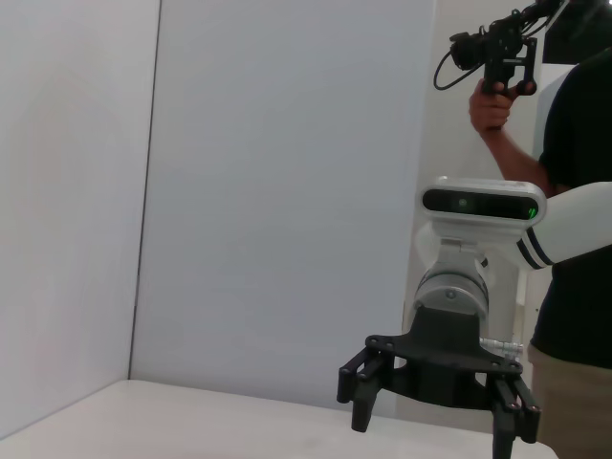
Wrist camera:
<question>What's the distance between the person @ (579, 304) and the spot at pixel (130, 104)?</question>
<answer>About 75.6 centimetres.</answer>
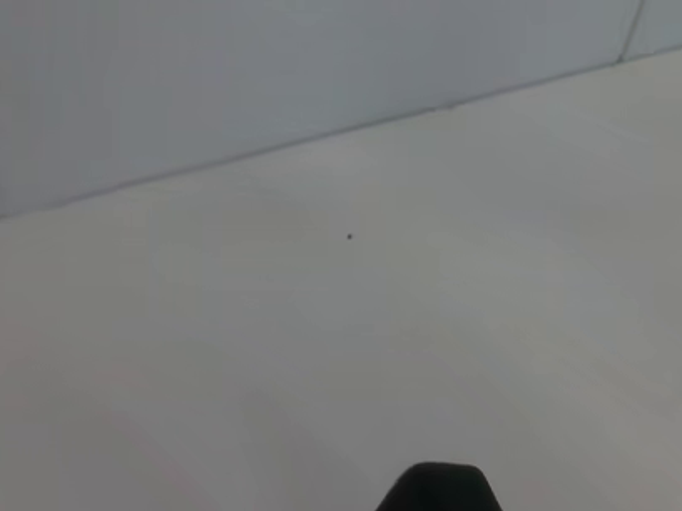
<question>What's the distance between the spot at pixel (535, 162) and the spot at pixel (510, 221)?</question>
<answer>About 6.1 centimetres.</answer>
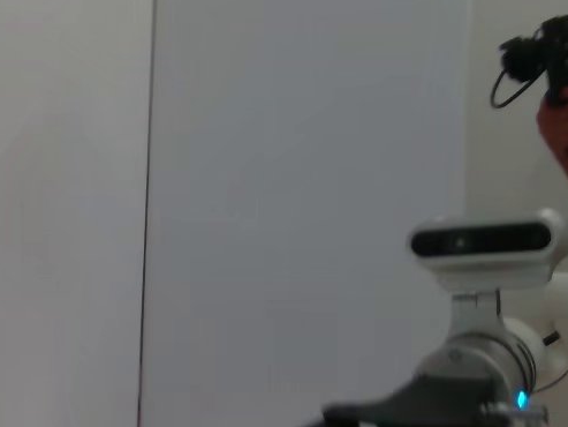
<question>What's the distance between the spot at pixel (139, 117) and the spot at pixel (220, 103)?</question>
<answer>About 10.0 centimetres.</answer>
